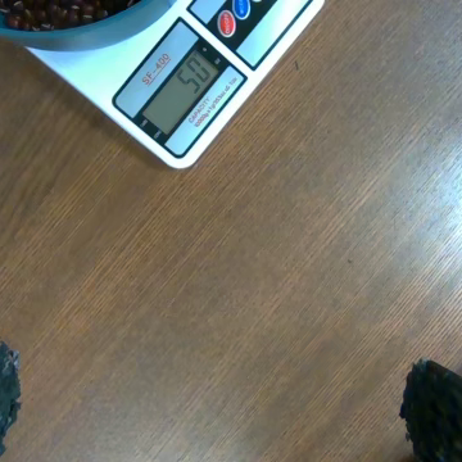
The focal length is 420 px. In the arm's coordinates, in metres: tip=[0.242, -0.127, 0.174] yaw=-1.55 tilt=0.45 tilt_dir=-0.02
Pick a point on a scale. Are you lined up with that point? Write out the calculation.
Scale: pixel (171, 81)
Spot straight below the gripper: (213, 279)
Error right in the picture ≈ -0.026 m
Error up in the picture ≈ 0.126 m
Picture right, in the arm's axes = (cos(yaw), sin(yaw)) = (cos(-1.55), sin(-1.55)) = (0.021, -1.000)
Picture up, in the arm's axes = (-sin(yaw), cos(yaw)) = (1.000, 0.021)
Move = error right * picture right + error up * picture up = -0.026 * (0.021, -1.000) + 0.126 * (1.000, 0.021) = (0.125, 0.029) m
Goal = tip + move = (0.242, -0.127) + (0.125, 0.029) = (0.367, -0.098) m
Length of the move = sqrt(0.125^2 + 0.029^2) = 0.128 m
Lined up (within 0.02 m)? 0.128 >= 0.02, so no
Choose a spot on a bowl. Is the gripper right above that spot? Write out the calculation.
Bowl: pixel (45, 37)
Spot straight below the gripper: (213, 279)
Error right in the picture ≈ -0.073 m
Error up in the picture ≈ 0.116 m
Picture right, in the arm's axes = (cos(yaw), sin(yaw)) = (cos(-1.55), sin(-1.55)) = (0.021, -1.000)
Picture up, in the arm's axes = (-sin(yaw), cos(yaw)) = (1.000, 0.021)
Move = error right * picture right + error up * picture up = -0.073 * (0.021, -1.000) + 0.116 * (1.000, 0.021) = (0.114, 0.075) m
Goal = tip + move = (0.242, -0.127) + (0.114, 0.075) = (0.356, -0.052) m
Length of the move = sqrt(0.114^2 + 0.075^2) = 0.136 m
Lined up (within 0.02 m)? 0.136 >= 0.02, so no
